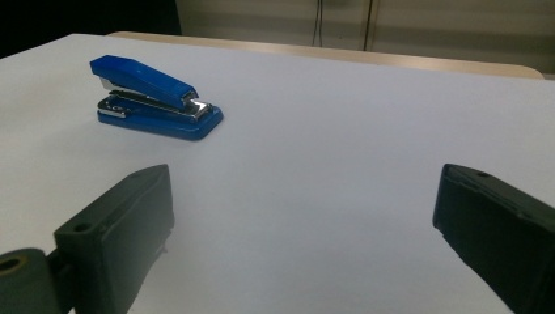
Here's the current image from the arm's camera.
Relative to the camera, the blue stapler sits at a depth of 274 mm.
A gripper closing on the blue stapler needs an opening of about 57 mm.
